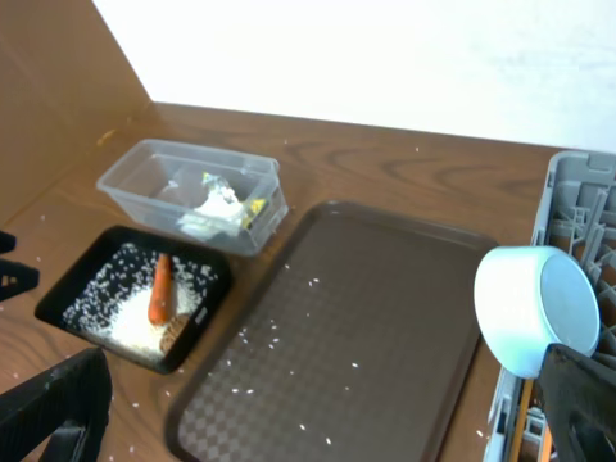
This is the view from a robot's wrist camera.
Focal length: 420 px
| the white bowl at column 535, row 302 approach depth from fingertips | 0.200 meters. |
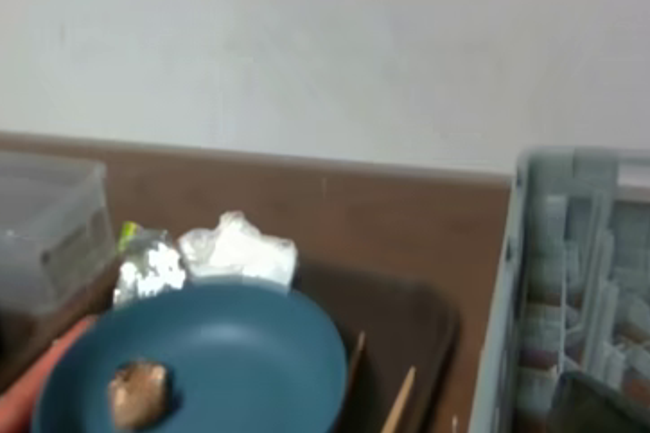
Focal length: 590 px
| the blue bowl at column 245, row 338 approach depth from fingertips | 0.296 meters. |
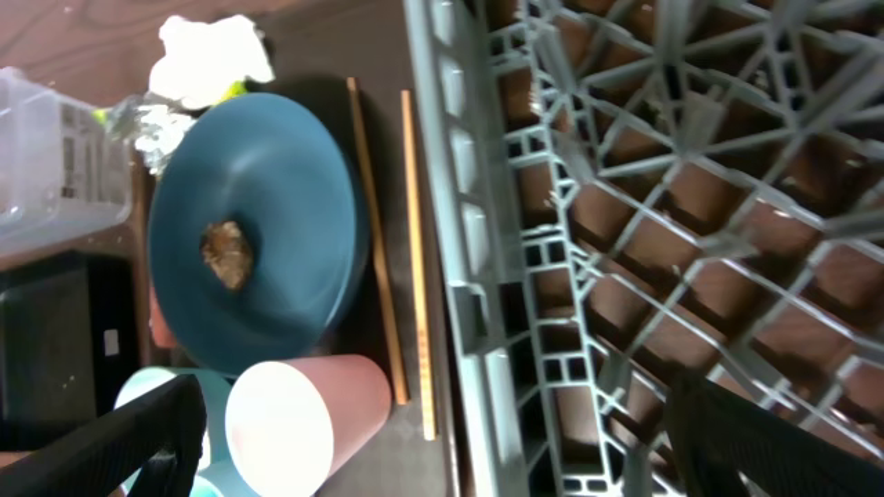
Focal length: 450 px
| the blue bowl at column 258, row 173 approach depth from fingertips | 0.287 meters. |
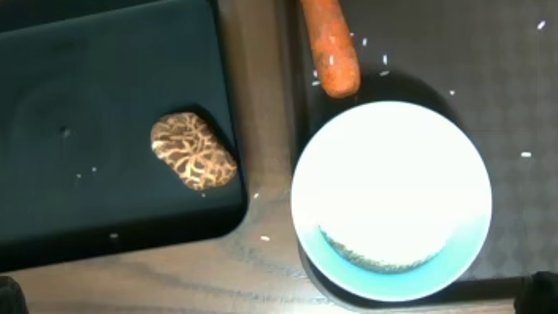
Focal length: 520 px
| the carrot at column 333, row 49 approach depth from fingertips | 0.258 meters. |
